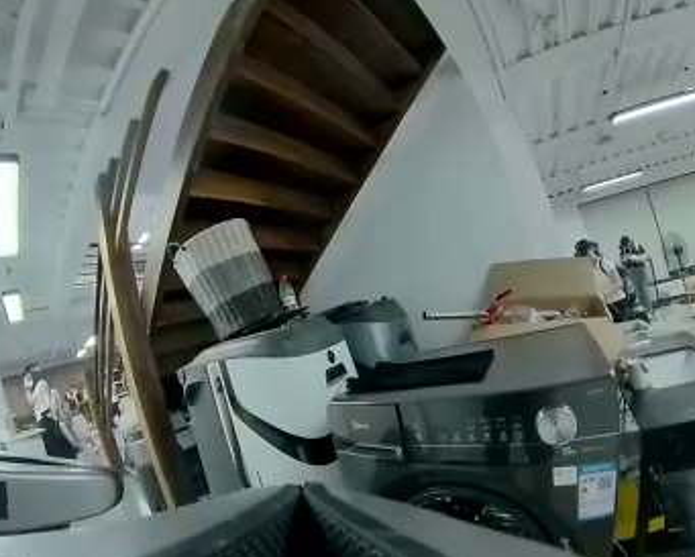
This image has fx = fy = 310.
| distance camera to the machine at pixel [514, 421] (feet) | 1.5 |
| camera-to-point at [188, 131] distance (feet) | 3.9 |
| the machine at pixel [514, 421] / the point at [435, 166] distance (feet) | 6.0 |
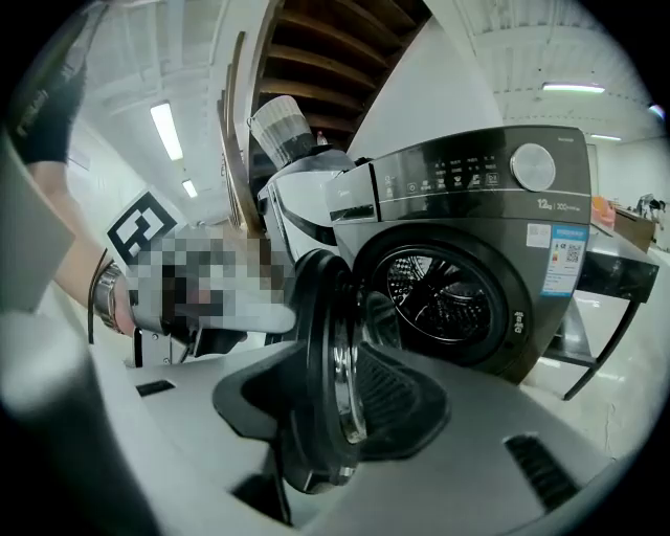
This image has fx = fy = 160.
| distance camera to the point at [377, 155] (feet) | 5.2 |
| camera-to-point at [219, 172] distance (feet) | 9.5 |
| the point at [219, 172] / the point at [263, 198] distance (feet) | 11.3 |
